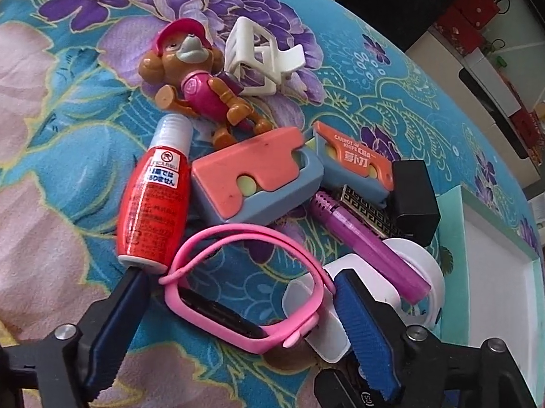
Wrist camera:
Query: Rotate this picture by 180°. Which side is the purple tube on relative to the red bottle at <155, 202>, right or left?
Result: left
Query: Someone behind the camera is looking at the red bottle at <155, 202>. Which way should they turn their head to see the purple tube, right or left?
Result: right
